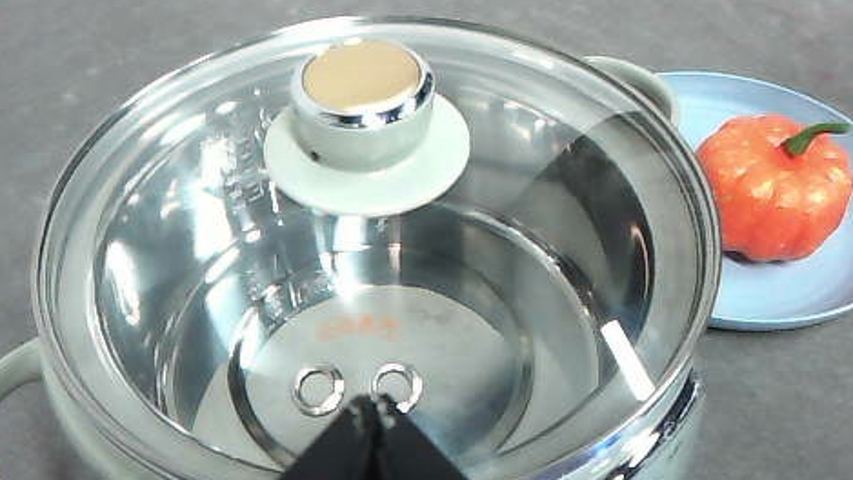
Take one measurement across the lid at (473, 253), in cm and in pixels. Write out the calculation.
Real span ≈ 23.6 cm
Opposite edges: (37, 272), (715, 243)
Span in pixels = sqrt((715 - 37)^2 + (272 - 243)^2) = 679 px
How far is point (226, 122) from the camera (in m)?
0.367
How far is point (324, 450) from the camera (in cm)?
10.8
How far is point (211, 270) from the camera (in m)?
0.376
